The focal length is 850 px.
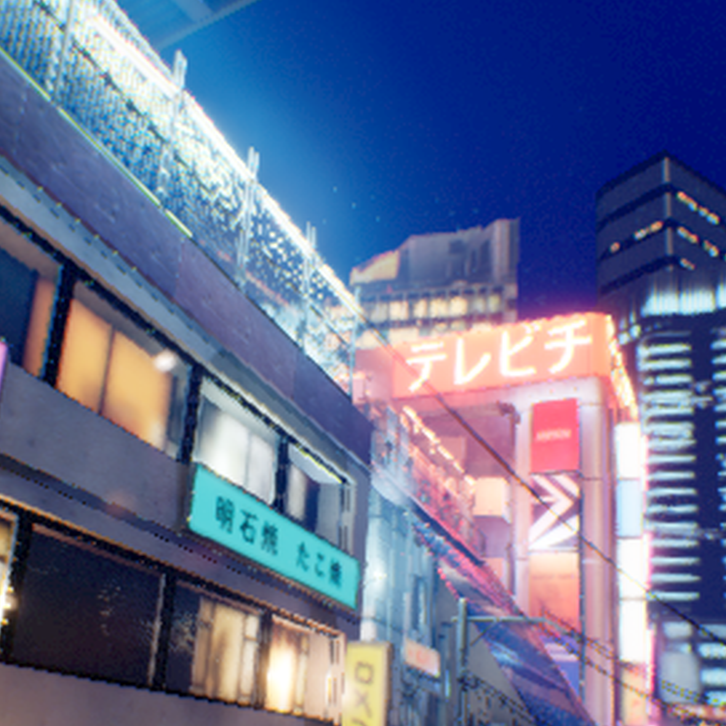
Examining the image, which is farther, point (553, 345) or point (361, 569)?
point (553, 345)

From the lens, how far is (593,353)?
52511 millimetres

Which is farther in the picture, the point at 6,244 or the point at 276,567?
the point at 276,567

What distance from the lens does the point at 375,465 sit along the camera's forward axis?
31656 mm

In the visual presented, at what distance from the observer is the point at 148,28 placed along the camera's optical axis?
24791 millimetres

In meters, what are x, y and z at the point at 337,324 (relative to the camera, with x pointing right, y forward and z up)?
(-0.62, 18.50, 0.67)

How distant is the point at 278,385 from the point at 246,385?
1.01 metres

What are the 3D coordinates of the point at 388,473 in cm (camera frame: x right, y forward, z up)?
(88, 3302, -447)

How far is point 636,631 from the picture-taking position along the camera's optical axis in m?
46.2

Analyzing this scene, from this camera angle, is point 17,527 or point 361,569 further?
point 361,569

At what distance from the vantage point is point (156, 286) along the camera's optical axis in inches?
444

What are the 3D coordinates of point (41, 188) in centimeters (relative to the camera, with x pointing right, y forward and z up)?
(-356, 951, 185)

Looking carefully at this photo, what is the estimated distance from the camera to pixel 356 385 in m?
55.4

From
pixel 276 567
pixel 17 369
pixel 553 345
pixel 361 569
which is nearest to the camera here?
pixel 17 369

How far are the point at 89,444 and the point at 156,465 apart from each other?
1291 millimetres

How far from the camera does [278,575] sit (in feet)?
42.8

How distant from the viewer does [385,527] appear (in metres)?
21.6

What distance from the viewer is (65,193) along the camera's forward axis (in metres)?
9.78

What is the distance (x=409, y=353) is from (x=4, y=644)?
163ft

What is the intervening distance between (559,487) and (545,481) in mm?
808

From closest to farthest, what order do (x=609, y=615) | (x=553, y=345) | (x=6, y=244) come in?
1. (x=6, y=244)
2. (x=609, y=615)
3. (x=553, y=345)

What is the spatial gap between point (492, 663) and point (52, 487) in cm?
2016

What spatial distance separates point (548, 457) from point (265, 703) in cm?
3820
